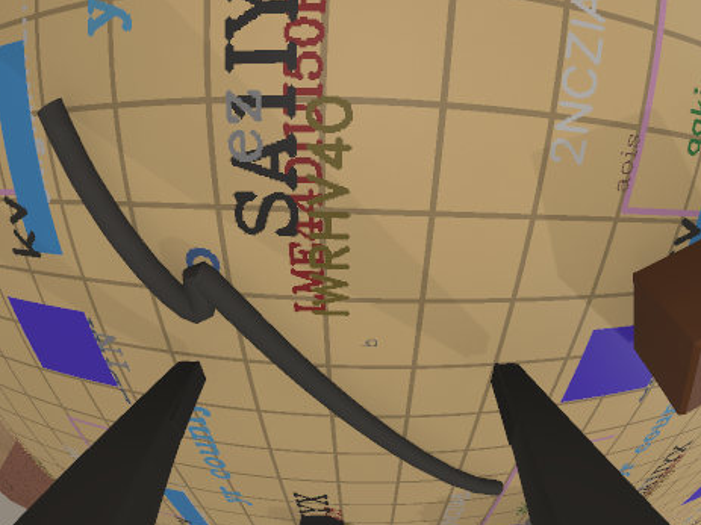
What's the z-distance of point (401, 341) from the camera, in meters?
approximately 0.098 meters
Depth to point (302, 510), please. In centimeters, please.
approximately 15.6 centimeters
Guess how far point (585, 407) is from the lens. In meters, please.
approximately 0.116 meters
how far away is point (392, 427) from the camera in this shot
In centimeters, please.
approximately 11.8 centimeters
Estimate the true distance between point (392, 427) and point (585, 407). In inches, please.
approximately 2.5 inches
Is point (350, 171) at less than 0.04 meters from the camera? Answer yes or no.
no
